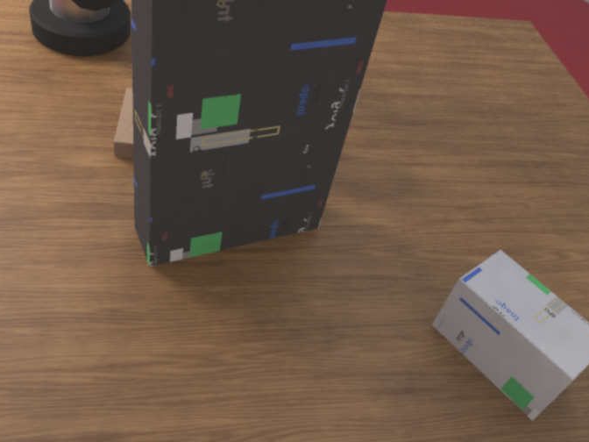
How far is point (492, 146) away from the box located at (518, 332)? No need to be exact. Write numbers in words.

thirty-six centimetres

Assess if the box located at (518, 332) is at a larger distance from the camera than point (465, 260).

no

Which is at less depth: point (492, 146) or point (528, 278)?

point (528, 278)

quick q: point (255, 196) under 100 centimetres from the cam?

yes

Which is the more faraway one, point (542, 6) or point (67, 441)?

point (542, 6)

